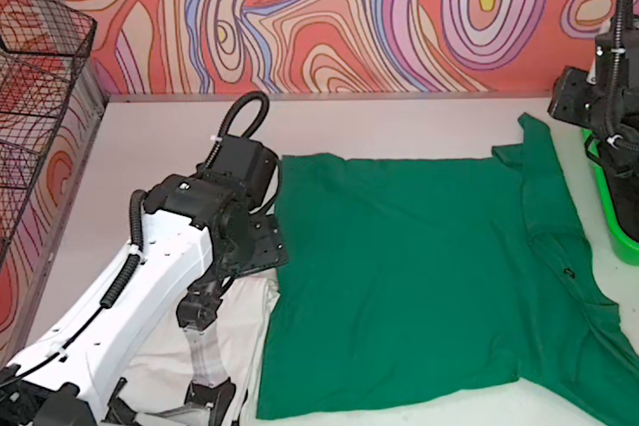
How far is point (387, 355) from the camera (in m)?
0.904
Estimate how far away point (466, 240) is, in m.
1.026
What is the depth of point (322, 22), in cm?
115.5
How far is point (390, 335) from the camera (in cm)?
91.9
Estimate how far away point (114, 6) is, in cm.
111.7
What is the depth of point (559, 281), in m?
0.971
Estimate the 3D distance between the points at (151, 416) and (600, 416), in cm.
58.6
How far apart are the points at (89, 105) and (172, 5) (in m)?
0.288
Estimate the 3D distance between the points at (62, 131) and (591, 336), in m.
0.975
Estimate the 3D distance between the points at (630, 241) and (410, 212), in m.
0.345
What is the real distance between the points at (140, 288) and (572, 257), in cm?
70.9
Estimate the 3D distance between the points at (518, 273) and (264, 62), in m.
0.618
